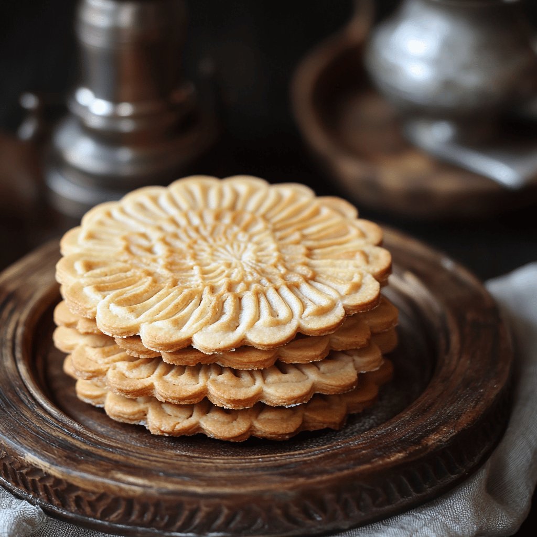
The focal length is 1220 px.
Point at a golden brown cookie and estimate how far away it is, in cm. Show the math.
Pixel: (223, 265)
Edge pixels: (56, 270), (389, 259)
Span in pixels = sqrt((389 - 56)^2 + (270 - 259)^2) = 333 px
Actual span: about 9.8 cm
Distance = focal length * actual span / span in pixels = 1220 * 9.8 / 333 = 35.9 cm
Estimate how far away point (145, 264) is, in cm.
35.9
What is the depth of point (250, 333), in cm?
33.3
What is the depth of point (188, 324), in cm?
33.5
